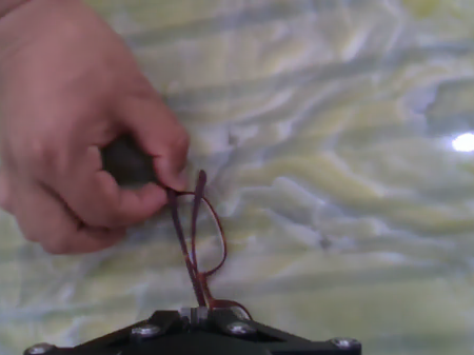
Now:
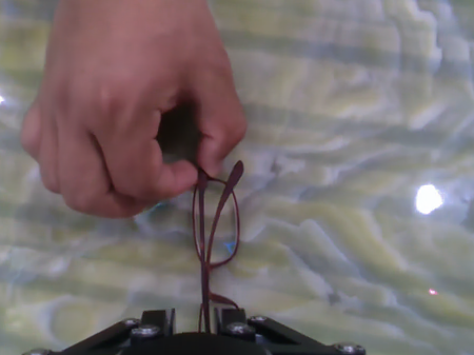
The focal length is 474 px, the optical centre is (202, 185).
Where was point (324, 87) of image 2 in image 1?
[252, 51]
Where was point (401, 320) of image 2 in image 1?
[398, 245]
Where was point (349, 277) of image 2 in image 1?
[333, 219]
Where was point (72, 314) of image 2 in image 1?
[92, 333]
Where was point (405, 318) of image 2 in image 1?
[400, 242]
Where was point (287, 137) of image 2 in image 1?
[233, 108]
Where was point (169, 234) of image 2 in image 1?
[155, 232]
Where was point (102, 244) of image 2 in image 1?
[99, 260]
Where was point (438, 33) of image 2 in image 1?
out of view
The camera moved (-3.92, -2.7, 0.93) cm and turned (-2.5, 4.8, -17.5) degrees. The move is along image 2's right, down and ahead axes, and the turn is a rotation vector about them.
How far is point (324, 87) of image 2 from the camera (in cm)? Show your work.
Match in image 1: (252, 51)
Lens distortion: small
Without the rotation = (252, 51) rotated by (2.5, -4.8, 17.5) degrees = (254, 45)
Shift in x = 254 − 324 = -70 px
Pixels from centre = 254 − 202 = 52 px
Depth = (focal length × move right − pixels from centre × move ahead) ÷ shift = (474 × (-3.92) − 52 × 0.93) ÷ (-70) = (-1858.08 − 48.36) ÷ (-70) = -1906.44 ÷ (-70) = 27.2 cm
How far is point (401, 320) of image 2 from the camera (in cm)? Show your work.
Match in image 1: (398, 245)
Lens distortion: small
Without the rotation = (398, 245) rotated by (2.5, -4.8, 17.5) degrees = (330, 271)
Shift in x = 330 − 401 = -71 px
Pixels from centre = 330 − 202 = 128 px
Depth = (focal length × move right − pixels from centre × move ahead) ÷ shift = (474 × (-3.92) − 128 × 0.93) ÷ (-71) = (-1858.08 − 119.04) ÷ (-71) = -1977.12 ÷ (-71) = 27.8 cm
